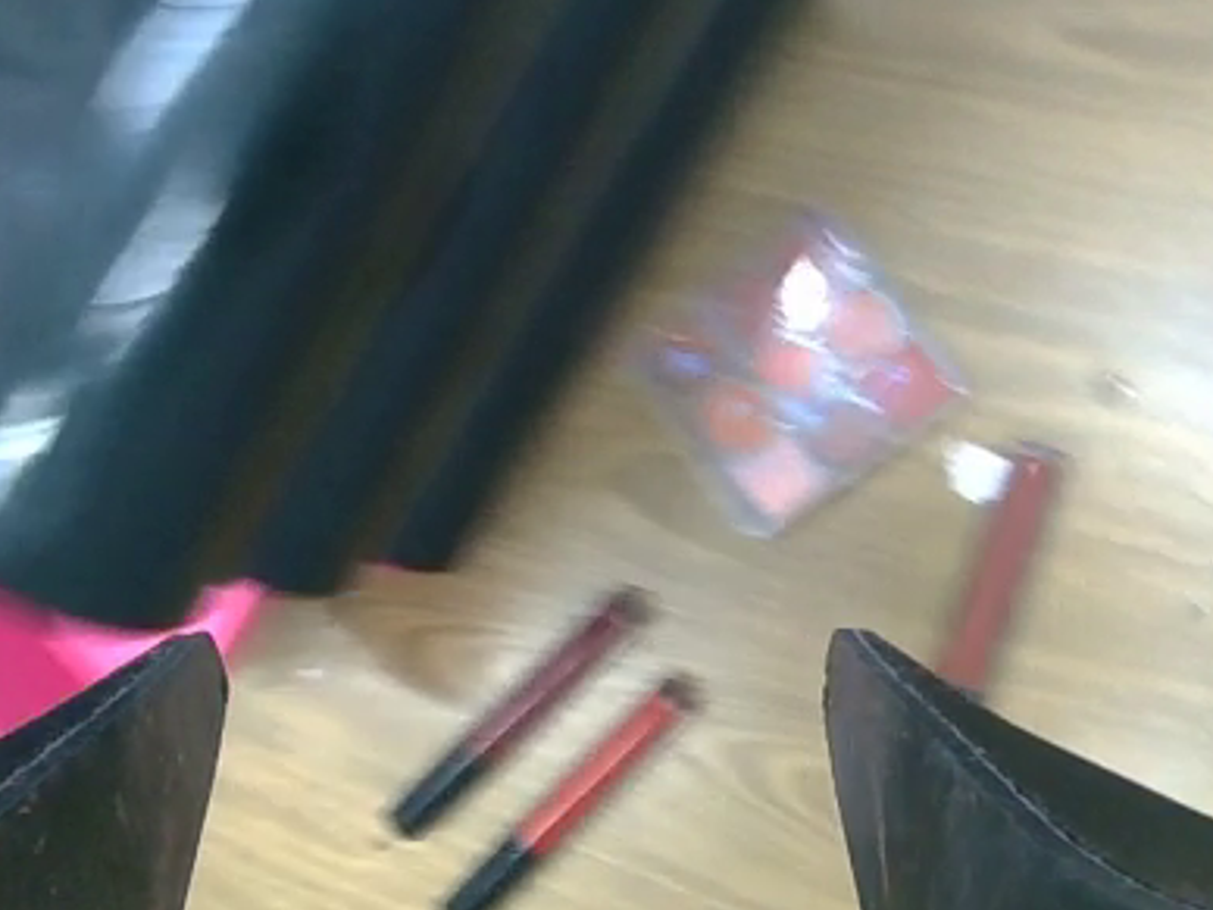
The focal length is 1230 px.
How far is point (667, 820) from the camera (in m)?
0.360
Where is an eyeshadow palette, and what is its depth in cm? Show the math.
Pixel: (798, 379)
Endpoints: (696, 450), (898, 298)
Size in the image = sqrt((898 - 696)^2 + (450 - 298)^2) = 253 px
Real size ≈ 6.9 cm
Depth = focal length * real size / size in the image = 1230 * 6.9 / 253 = 33.5 cm
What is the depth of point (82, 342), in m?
0.200
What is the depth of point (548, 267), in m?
0.269
